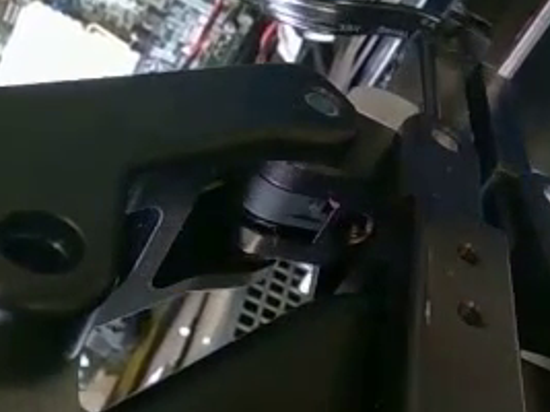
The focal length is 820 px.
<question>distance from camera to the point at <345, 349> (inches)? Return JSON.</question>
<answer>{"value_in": 3.4}</answer>
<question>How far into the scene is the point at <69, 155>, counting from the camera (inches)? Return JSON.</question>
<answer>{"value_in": 3.4}</answer>
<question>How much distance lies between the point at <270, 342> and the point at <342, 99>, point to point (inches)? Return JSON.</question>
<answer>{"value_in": 1.7}</answer>
